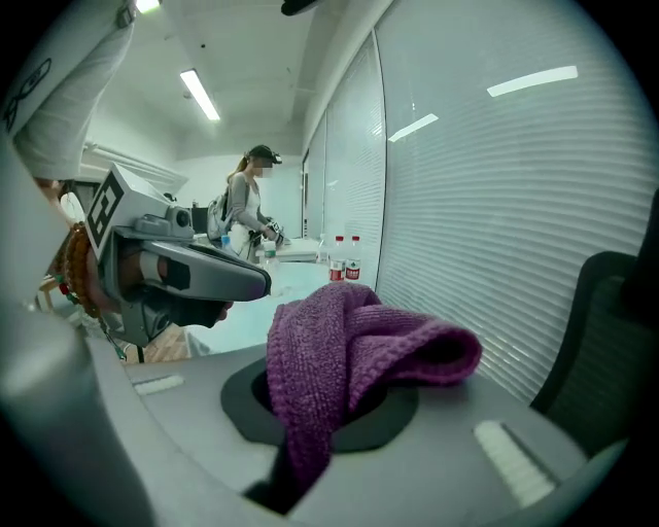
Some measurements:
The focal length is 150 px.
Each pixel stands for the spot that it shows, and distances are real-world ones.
The Euclidean distance from point (242, 136) to point (392, 129) measures 158 inches.
Along the camera's viewing axis, point (359, 162) is 36 inches out.
The camera sees point (447, 259) at a depth of 17 inches.
Point (242, 136) has a depth from the camera of 114 inches.
The camera is separated from point (436, 243) by 19 inches.
For point (457, 192) versus point (392, 129), the deeper object is point (392, 129).
The range from the camera to point (343, 132) is 44 inches.
